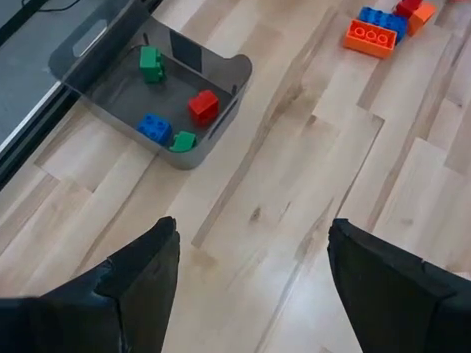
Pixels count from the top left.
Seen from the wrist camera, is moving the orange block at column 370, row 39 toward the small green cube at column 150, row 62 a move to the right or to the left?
left
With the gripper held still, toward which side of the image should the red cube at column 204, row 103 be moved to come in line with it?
right
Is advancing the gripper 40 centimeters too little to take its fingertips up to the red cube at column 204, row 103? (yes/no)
no
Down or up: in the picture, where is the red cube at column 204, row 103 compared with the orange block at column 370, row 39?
down
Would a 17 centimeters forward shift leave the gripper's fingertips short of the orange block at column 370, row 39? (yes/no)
yes
